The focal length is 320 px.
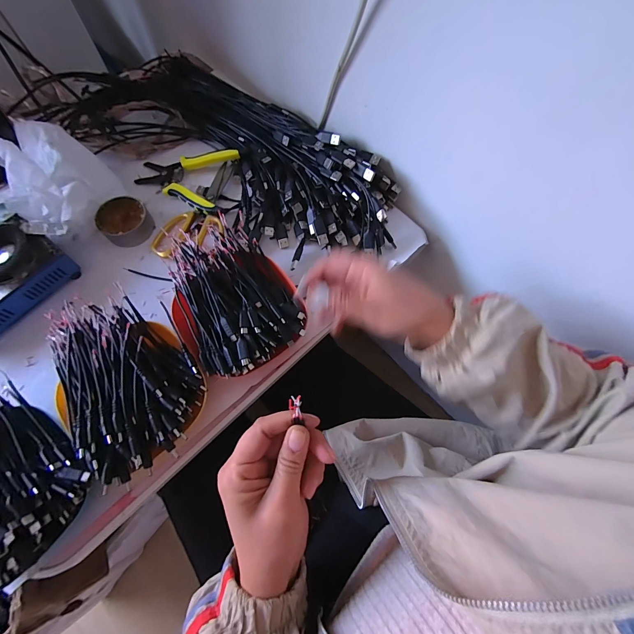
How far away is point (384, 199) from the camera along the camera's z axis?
17.44 inches

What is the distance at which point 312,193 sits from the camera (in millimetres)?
429

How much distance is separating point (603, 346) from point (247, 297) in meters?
0.413

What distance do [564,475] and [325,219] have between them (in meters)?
0.350

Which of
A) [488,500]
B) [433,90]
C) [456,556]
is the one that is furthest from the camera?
[433,90]

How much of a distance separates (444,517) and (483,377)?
0.378ft

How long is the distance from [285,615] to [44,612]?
38.7 cm

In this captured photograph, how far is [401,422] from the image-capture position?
400 millimetres

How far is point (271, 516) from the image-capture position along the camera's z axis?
0.224 m

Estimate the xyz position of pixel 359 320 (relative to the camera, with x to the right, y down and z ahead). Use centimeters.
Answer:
(3.9, 0.3, 29.2)

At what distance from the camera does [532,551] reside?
0.180 meters

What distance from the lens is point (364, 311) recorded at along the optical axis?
0.291 m

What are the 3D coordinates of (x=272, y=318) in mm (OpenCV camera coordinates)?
(-49, 2, 353)

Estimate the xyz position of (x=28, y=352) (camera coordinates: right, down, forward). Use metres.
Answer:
(-0.349, 0.043, 0.389)

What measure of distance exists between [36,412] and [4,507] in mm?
87

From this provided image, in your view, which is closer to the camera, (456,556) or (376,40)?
(456,556)

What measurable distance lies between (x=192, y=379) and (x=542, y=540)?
306 mm

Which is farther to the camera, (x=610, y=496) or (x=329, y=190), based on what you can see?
(x=329, y=190)

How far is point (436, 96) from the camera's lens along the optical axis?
336 mm

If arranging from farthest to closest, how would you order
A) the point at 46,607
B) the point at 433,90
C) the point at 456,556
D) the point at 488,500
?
the point at 46,607, the point at 433,90, the point at 488,500, the point at 456,556

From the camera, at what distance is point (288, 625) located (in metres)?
0.234

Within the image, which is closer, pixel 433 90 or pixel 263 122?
pixel 433 90

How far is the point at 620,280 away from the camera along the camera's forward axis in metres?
0.328
